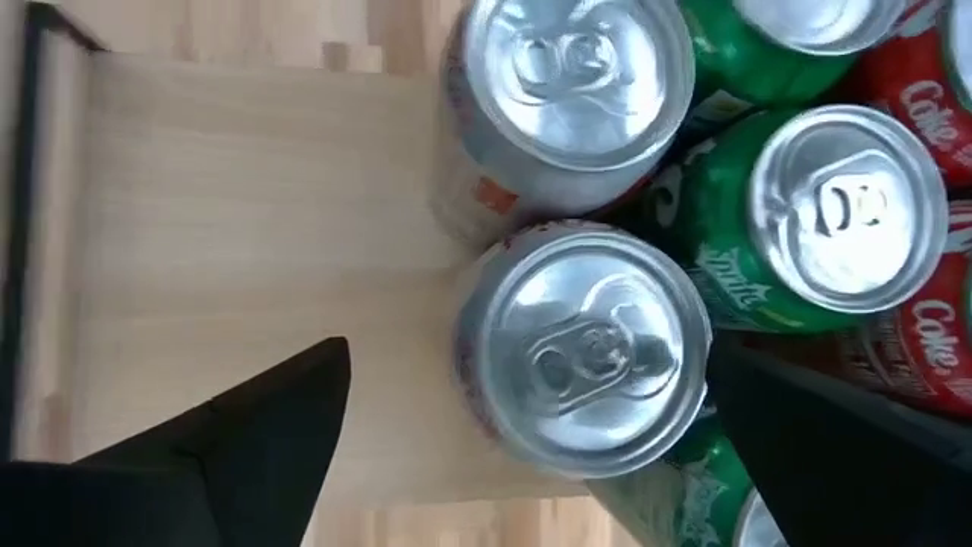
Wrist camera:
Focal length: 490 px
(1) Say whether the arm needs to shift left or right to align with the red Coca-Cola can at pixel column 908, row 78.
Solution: Right.
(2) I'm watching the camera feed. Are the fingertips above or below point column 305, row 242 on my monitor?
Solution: Below.
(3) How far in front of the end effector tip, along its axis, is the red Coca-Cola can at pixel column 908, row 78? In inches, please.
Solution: 2.1in.
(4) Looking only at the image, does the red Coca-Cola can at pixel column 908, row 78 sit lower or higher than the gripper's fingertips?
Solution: Higher.
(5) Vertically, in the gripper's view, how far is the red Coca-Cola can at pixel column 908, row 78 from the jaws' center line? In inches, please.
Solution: 2.3in up.
